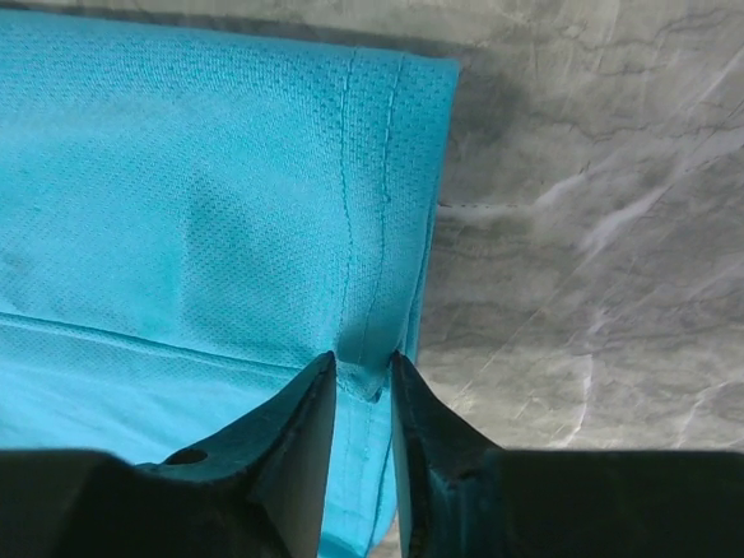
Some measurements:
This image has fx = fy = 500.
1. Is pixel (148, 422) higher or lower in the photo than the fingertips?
lower
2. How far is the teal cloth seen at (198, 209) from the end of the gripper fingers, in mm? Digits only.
63
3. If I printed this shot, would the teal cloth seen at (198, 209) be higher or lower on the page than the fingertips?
higher
